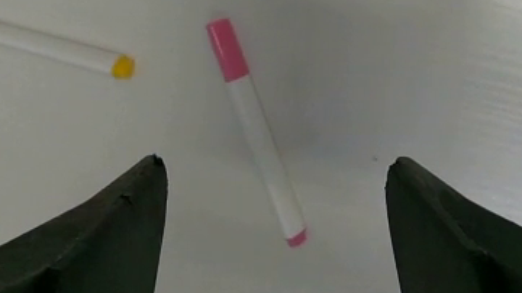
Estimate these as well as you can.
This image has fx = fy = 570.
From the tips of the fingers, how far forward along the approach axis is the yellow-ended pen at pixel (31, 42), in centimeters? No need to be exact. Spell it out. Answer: Fourteen centimetres
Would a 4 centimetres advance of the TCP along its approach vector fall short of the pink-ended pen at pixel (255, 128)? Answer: Yes
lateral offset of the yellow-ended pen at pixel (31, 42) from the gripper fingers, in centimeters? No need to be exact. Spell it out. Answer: Fourteen centimetres left
